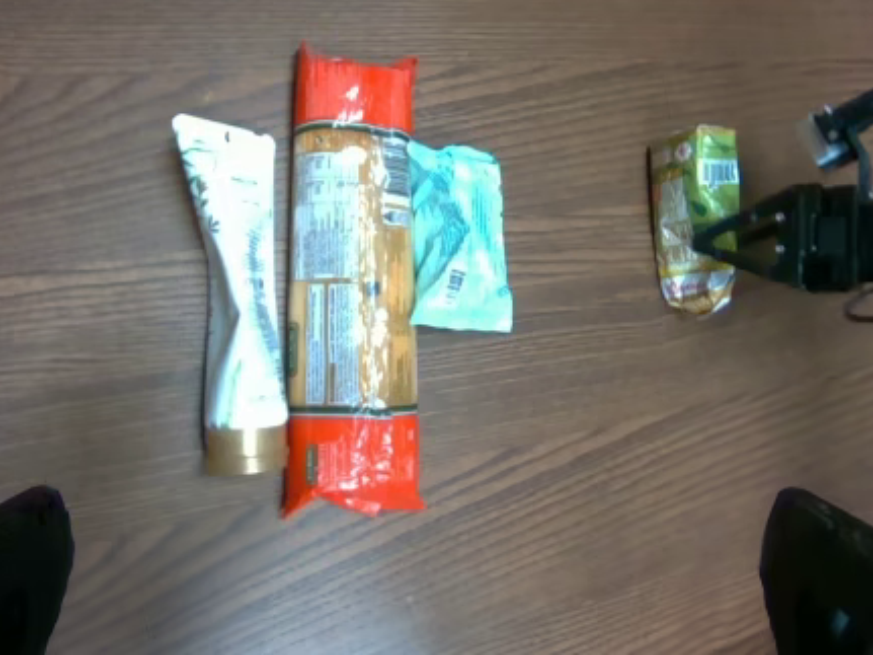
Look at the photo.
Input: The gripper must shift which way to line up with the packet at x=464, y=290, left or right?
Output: right
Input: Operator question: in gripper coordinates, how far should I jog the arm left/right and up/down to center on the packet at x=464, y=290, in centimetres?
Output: 3.9 cm to the right, 12.1 cm down
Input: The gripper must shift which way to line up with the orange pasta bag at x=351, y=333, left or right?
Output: left
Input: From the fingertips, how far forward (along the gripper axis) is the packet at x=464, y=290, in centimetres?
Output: 32.4 cm
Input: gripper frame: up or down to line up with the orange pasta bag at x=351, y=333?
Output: down
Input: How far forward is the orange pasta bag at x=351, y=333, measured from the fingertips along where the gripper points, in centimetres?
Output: 28.3 cm
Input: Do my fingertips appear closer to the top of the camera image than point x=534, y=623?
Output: yes
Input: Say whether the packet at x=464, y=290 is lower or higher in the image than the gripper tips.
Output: higher
